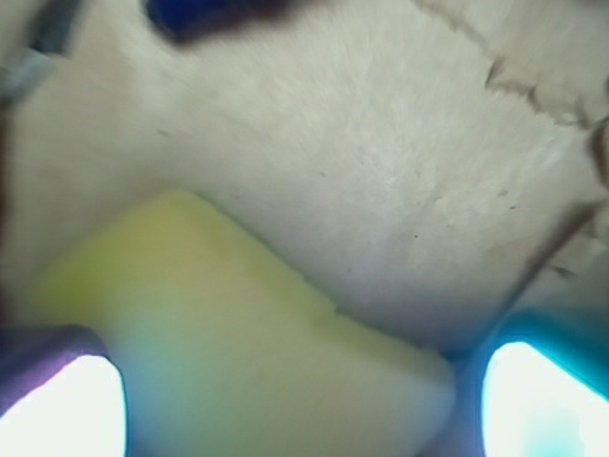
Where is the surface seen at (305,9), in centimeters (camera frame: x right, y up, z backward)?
(0.0, 4.6, -9.6)

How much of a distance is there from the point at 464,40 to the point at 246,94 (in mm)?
48

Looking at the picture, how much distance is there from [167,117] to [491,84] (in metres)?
0.070

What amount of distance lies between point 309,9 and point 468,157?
46 millimetres

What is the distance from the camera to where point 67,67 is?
0.097 m

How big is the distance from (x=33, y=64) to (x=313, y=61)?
0.062 meters

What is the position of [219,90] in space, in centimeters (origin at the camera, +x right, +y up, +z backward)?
(-1.8, 3.0, -10.0)

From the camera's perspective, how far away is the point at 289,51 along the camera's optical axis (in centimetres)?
9.8

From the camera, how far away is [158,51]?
9.7 centimetres

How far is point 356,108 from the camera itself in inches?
3.92

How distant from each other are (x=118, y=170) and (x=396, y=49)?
6.6cm

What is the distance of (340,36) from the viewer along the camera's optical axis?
0.097 meters

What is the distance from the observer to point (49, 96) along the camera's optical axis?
0.098 metres

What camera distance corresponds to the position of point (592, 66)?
9.6cm

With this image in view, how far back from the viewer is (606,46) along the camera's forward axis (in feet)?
0.316

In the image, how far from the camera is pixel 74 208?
101 mm

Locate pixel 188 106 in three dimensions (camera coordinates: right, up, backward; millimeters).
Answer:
(-25, 27, -100)

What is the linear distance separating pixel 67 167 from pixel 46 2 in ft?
0.119
